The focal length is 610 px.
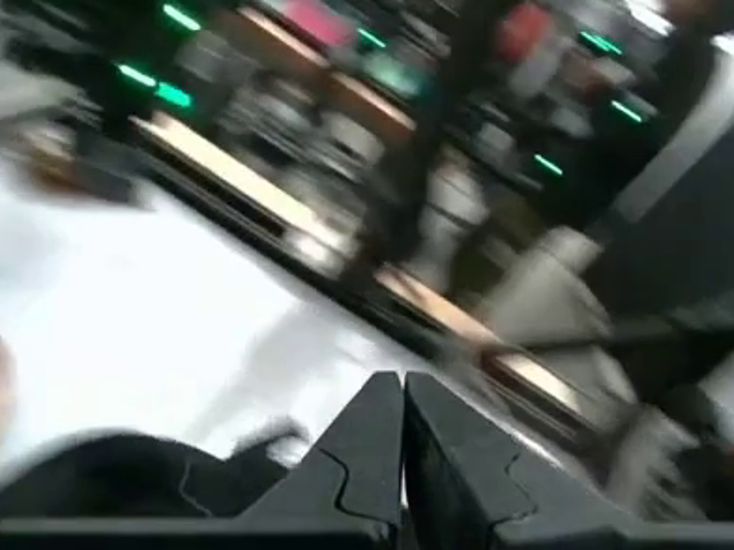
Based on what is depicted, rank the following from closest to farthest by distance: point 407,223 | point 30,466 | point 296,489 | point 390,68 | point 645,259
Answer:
point 296,489, point 30,466, point 407,223, point 390,68, point 645,259

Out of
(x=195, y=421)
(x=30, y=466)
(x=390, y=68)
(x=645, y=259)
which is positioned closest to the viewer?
(x=30, y=466)

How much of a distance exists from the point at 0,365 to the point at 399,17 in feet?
6.813

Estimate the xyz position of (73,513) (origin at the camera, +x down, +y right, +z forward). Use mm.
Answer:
(107, -131, 263)

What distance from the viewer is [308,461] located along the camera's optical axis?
70 millimetres

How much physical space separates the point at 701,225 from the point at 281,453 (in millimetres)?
3360

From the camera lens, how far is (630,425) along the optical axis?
2.306 ft

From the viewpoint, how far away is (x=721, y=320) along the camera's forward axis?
0.640 meters

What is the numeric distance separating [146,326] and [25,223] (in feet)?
0.436

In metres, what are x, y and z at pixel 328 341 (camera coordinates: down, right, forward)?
(0.067, -0.039, 0.611)

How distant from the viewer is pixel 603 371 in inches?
29.35

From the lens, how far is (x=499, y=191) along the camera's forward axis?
213.1cm

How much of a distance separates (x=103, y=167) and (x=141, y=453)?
208 millimetres

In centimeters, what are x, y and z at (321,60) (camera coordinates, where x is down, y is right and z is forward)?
(-57.6, -12.5, 164.8)

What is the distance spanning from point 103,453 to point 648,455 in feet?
1.912

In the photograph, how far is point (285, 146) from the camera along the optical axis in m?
2.912

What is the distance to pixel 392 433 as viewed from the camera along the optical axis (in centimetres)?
7.8

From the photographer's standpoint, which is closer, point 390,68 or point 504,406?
point 504,406

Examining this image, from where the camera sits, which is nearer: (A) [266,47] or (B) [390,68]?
(A) [266,47]

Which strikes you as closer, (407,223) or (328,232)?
(407,223)

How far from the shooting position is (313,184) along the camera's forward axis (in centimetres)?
277.0

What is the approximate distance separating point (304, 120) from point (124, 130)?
9.504 ft

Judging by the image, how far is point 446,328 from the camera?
0.740 metres
